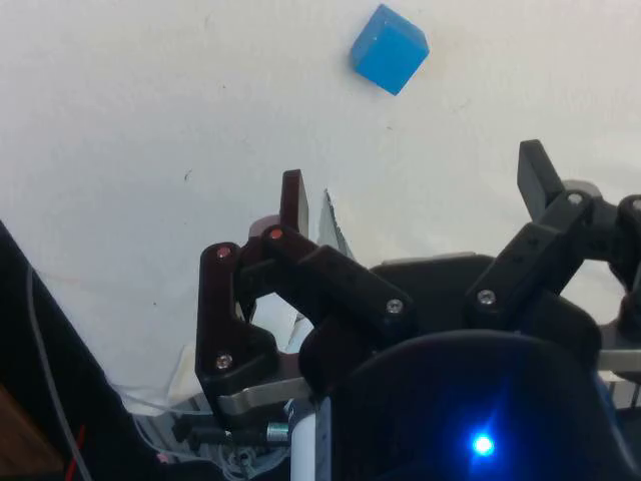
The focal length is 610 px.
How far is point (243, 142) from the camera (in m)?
0.645
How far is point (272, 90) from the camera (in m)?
0.607
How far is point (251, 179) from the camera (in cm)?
67.7
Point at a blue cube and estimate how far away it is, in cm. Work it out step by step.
Location: (389, 48)
Edge pixels: (369, 80), (409, 21)
Size in pixels = sqrt((409 - 369)^2 + (80 - 21)^2) = 71 px
Actual size ≈ 6.2 cm
Depth = focal length * actual size / size in pixels = 610 * 6.2 / 71 = 53.3 cm
